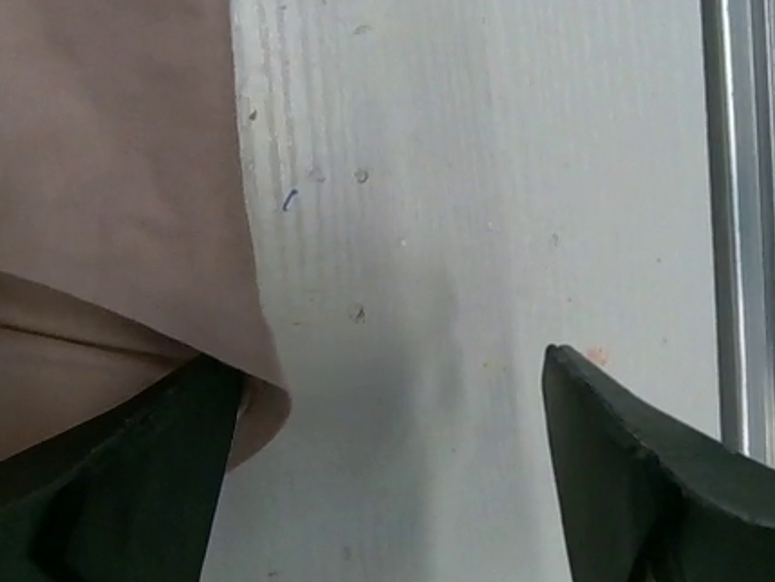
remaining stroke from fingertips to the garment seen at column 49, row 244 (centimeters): 0.5
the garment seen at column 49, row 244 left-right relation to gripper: left
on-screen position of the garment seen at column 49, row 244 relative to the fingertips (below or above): above
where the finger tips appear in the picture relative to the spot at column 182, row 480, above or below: above
